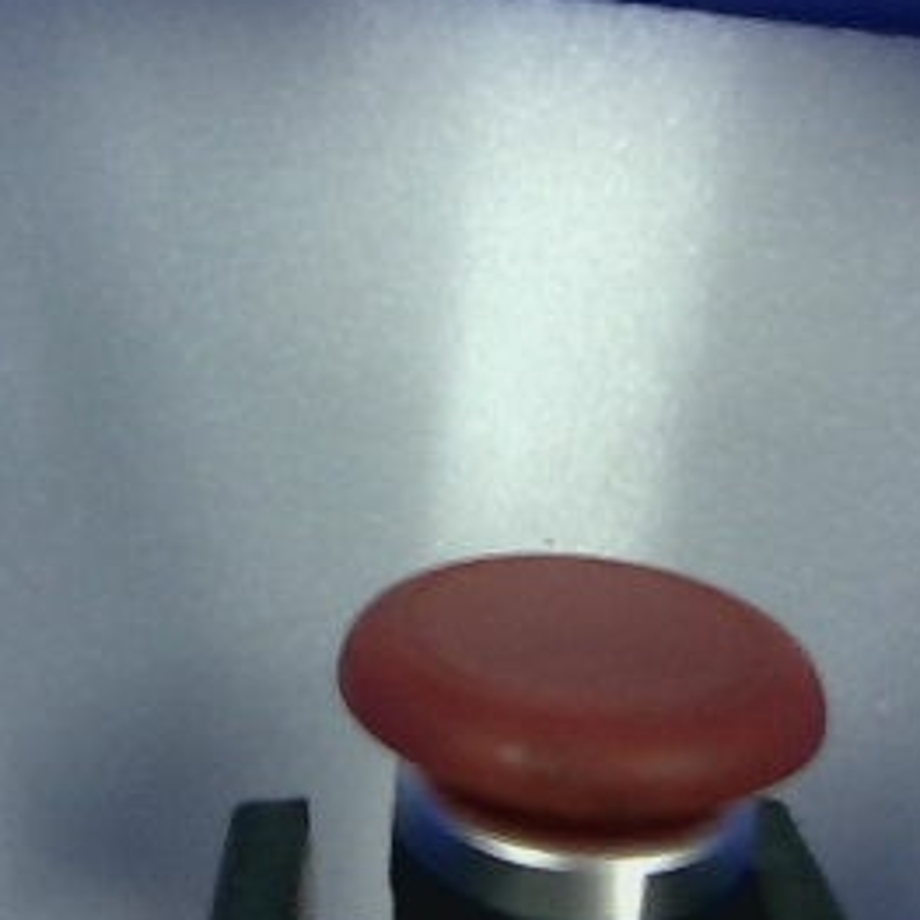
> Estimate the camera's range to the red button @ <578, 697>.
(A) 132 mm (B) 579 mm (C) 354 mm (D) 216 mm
A
